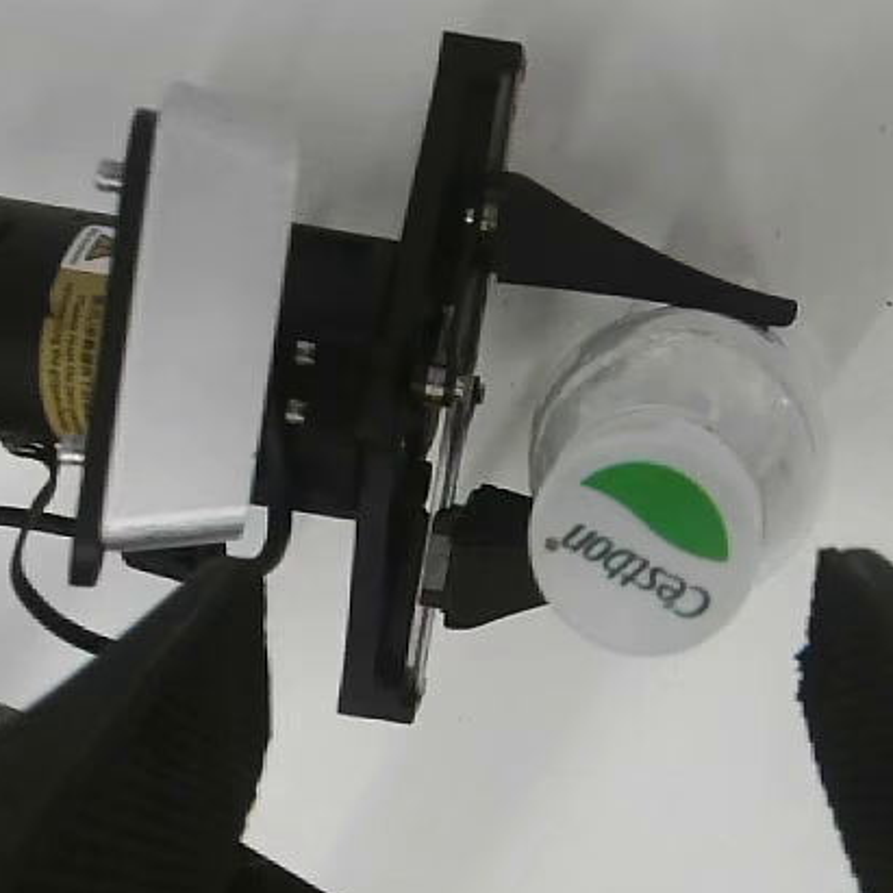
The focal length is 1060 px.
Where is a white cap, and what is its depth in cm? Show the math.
Position in the image: (648, 511)
Endpoints: (646, 413), (646, 652)
Size in pixels = 652 - 413 = 239 px
Actual size ≈ 3.3 cm
Distance from the camera = focal length * actual size / size in pixels = 1060 * 3.3 / 239 = 14.6 cm
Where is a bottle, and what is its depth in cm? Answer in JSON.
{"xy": [678, 435], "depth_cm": 14.6}
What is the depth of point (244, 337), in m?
0.169
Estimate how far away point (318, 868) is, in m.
0.365
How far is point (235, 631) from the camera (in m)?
0.108
